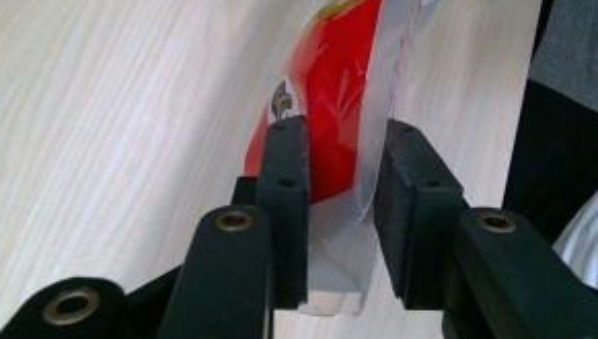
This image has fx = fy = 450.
[request] Is it the point at [262, 40] or the pouch located at [342, 103] that's closer to the camera?
[reply] The pouch located at [342, 103].
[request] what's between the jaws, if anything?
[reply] a red and clear plastic package
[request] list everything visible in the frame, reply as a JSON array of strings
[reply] ["black two-jaw gripper", "red and clear plastic package", "light wood-grain surface", "dark and grey fabric-like material at right edge"]
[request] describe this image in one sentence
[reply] A black two-jaw gripper is positioned around a red and clear plastic package above a light wood-grain surface.
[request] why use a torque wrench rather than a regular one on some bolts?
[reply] It lets you tighten the bolt to a specified torque, so it's neither too loose nor over-tightened.
